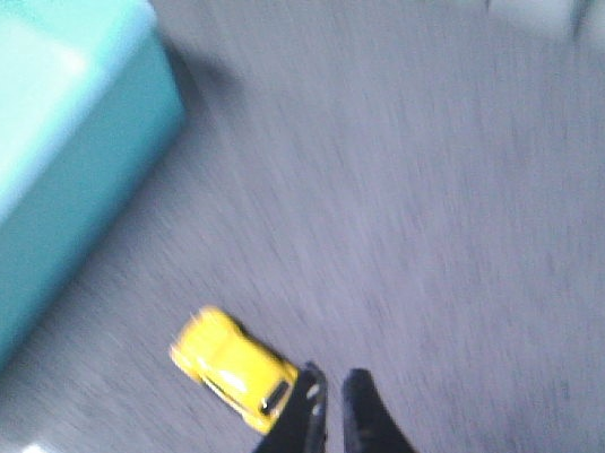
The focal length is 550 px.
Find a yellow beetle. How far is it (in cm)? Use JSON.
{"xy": [214, 353], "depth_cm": 37.9}
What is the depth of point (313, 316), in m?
0.424
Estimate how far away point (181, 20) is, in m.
0.559
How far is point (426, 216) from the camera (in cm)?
45.8
